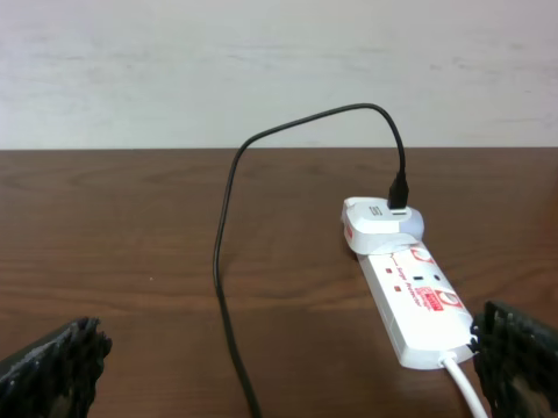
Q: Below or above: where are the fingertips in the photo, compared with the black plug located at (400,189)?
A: below
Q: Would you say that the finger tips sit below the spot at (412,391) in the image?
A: no
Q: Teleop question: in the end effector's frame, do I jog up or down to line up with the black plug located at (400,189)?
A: down
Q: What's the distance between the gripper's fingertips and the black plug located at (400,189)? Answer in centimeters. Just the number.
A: 27.6
